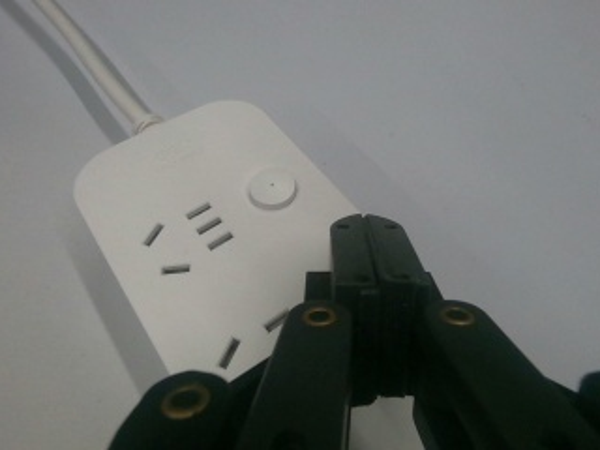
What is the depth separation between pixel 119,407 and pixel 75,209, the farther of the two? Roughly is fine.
The gap is 4 cm.
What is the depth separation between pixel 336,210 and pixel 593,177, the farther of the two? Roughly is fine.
The gap is 5 cm.
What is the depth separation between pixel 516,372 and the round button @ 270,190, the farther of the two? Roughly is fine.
The gap is 7 cm.
